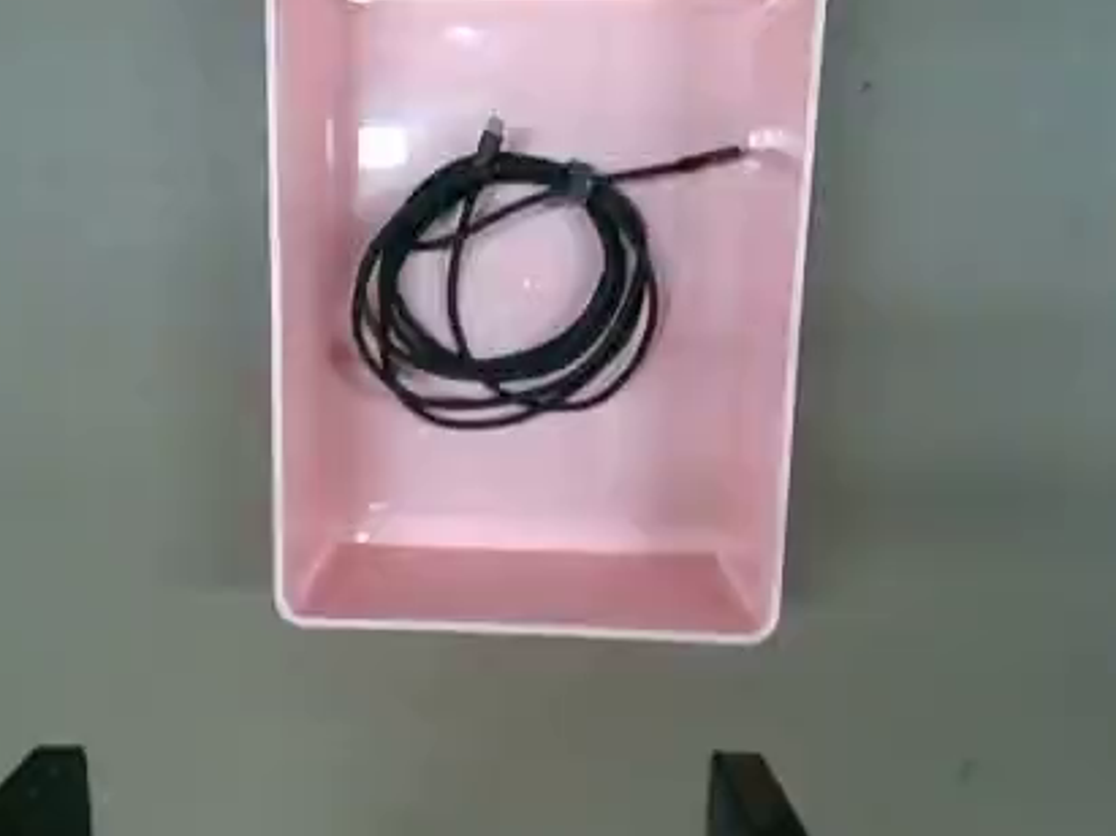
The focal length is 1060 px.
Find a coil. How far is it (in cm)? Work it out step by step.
Location: (509, 275)
Opposite edges: (410, 197), (658, 320)
Size in the image = √((658 - 410)² + (320 - 197)²) = 277 px
True size ≈ 14.9 cm
Depth = focal length · true size / size in the image = 1060 · 14.9 / 277 = 57.0 cm
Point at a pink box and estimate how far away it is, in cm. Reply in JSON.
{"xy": [525, 582], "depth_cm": 56.6}
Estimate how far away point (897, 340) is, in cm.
57.0
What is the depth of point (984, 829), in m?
0.622
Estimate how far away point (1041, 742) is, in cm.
61.1
